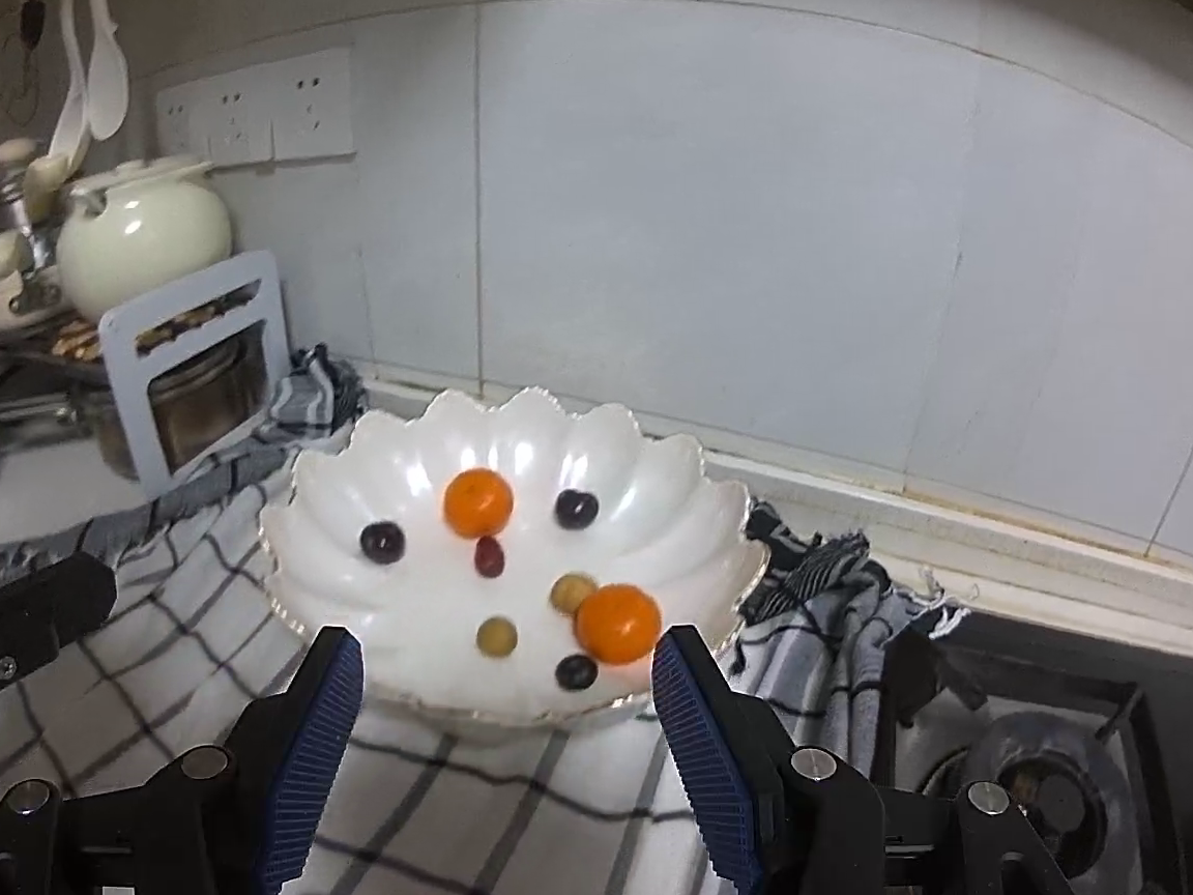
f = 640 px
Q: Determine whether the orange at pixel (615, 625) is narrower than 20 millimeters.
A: No.
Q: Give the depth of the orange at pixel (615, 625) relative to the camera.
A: 31.9 centimeters.
